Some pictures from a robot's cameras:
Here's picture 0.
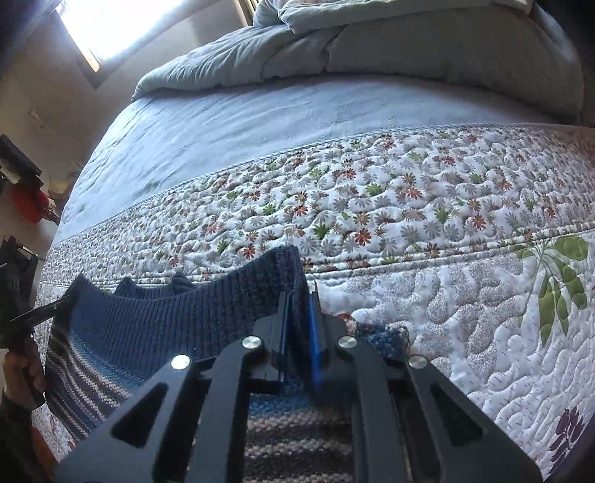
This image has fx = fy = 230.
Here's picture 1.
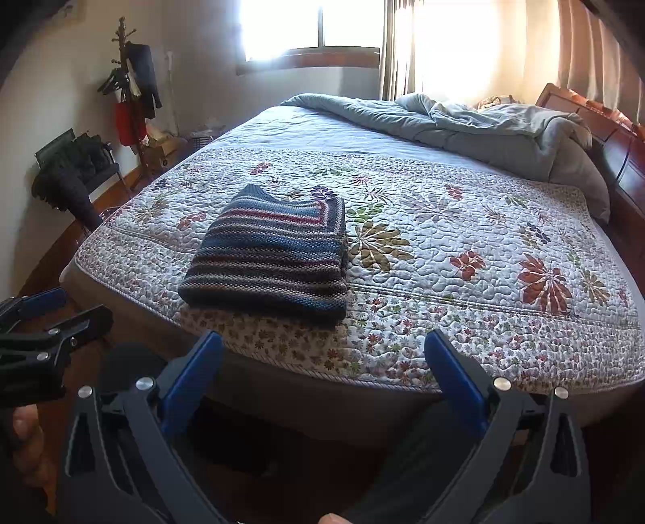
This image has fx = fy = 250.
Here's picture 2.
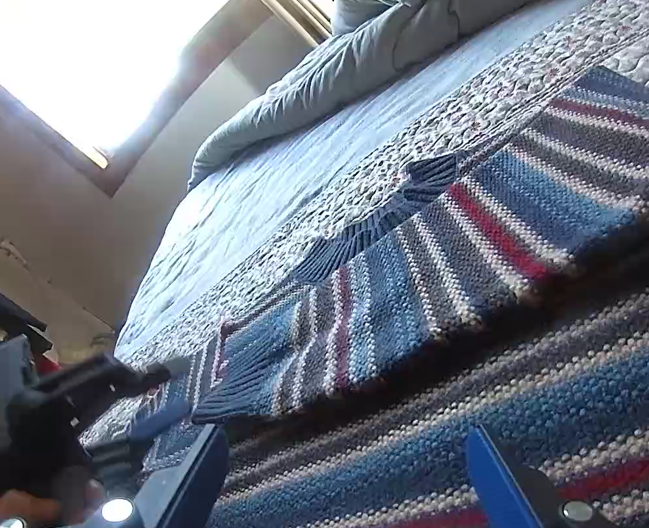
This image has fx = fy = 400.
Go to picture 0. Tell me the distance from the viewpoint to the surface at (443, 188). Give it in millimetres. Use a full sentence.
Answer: From the lens, the surface at (443, 188) is about 161 millimeters away.
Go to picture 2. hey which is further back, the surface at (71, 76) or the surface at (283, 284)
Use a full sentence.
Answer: Comparing the surface at (283, 284) and the surface at (71, 76), the more distant object is the surface at (71, 76).
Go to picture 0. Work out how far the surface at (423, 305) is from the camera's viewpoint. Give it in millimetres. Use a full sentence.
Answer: In camera coordinates, the surface at (423, 305) has a depth of 132 millimeters.
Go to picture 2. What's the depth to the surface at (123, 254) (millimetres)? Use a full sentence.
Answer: The camera sees the surface at (123, 254) at a depth of 2300 millimeters.
